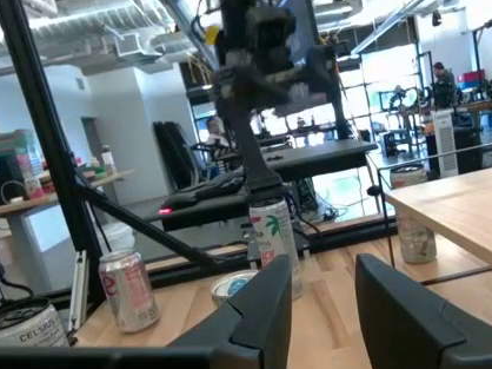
You point straight at the white can at (26, 324) after moving 22.8 cm to the left and 14.6 cm down.
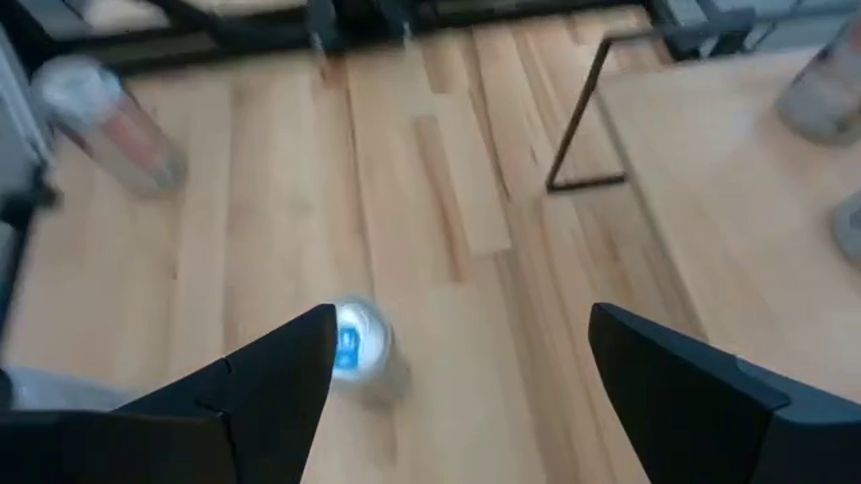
You point straight at the canned beverage at (97, 113) after moving 28.3 cm to the left and 3.2 cm up.
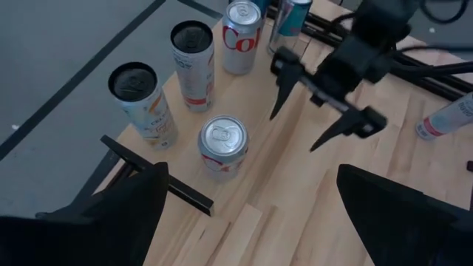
You point straight at the silver-and-red can at (242, 18) after moving 0.5 cm to the left and 9.9 cm up.
